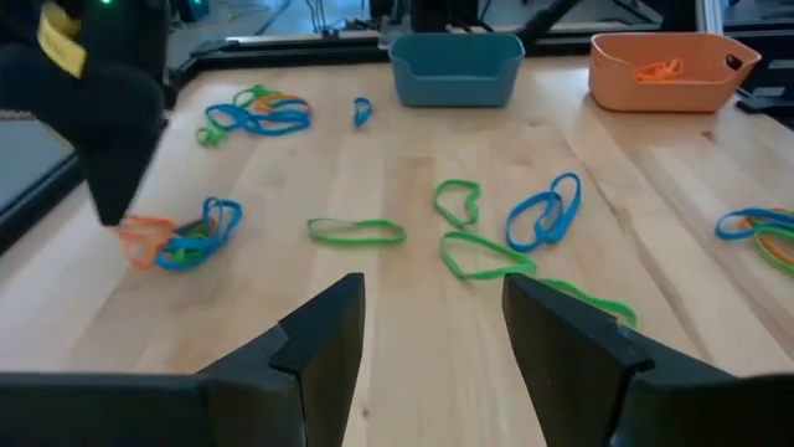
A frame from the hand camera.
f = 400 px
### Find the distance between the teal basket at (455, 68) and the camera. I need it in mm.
Approximately 532 millimeters.

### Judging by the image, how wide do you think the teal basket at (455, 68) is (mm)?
Approximately 140 millimeters.

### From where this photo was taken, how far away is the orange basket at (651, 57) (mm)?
Approximately 490 millimeters.

